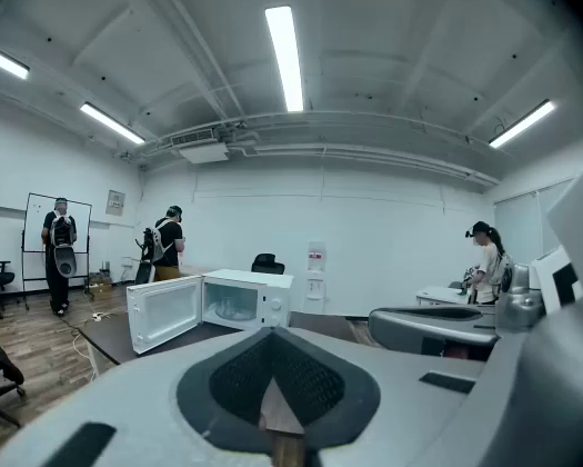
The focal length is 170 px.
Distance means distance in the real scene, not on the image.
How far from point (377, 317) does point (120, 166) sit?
5001mm

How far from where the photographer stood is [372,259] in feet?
9.124

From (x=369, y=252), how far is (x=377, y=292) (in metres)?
0.714

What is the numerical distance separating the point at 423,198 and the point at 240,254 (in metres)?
3.641

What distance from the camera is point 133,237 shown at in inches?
124.04

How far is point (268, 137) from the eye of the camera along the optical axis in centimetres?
284.3

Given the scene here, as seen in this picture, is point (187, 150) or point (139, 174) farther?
point (139, 174)

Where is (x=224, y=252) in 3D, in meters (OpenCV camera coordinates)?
(-1.255, 0.361, 2.991)

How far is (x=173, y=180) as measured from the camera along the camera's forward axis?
3.295m

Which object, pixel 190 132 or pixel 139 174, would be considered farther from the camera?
pixel 139 174

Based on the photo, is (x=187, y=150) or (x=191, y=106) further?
(x=187, y=150)

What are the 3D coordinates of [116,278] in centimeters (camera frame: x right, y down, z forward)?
(-403.5, 98.6, 258.0)

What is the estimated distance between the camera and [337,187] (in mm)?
2990

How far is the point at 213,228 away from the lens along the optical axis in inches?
121.01

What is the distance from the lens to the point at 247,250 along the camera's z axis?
296.4 cm

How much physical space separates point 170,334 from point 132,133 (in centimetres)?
304.6

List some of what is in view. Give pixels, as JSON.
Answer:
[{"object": "microwave", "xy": [244, 299]}]

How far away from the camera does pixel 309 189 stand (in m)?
3.022
